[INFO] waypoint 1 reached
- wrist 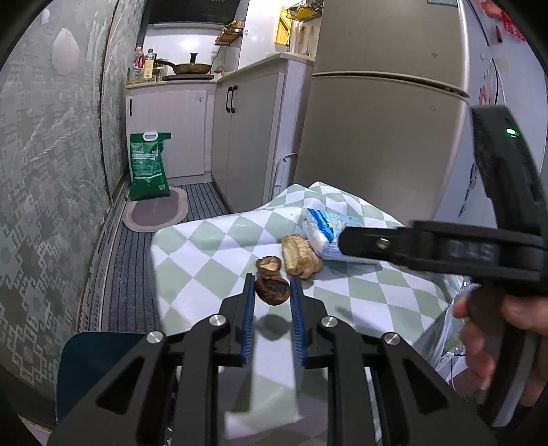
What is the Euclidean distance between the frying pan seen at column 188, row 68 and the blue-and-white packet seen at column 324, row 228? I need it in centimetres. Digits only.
159.6
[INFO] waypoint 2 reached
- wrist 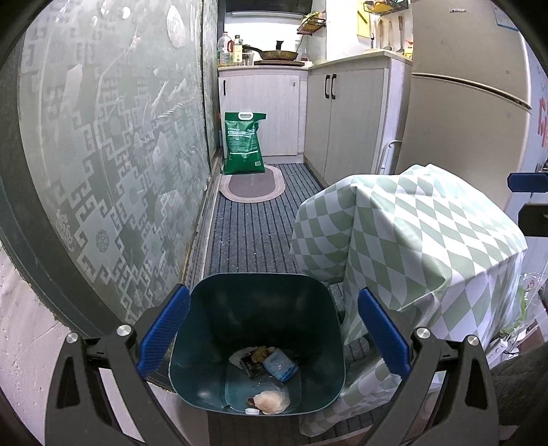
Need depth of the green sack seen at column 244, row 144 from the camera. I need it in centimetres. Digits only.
127.2
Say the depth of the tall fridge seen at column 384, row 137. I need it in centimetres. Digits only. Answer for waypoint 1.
31.8
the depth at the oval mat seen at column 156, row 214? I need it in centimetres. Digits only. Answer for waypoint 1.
100.5
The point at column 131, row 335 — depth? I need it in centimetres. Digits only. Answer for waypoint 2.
6.4
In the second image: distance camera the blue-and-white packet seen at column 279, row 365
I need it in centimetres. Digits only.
41.4
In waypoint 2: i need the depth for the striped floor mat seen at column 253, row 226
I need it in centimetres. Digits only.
91.0
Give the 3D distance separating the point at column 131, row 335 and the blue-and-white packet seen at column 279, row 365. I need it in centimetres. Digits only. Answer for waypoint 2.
45.3
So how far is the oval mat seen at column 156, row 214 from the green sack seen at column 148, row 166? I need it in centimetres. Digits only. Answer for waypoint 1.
33.2
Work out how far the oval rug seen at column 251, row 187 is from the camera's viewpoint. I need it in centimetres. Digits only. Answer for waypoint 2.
119.4
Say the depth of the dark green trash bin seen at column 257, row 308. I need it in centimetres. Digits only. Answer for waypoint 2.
37.2
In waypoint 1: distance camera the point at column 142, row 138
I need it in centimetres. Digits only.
103.4
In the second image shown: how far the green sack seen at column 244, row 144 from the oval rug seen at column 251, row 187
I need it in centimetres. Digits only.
31.5
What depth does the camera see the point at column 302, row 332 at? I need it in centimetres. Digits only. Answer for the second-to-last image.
7.5
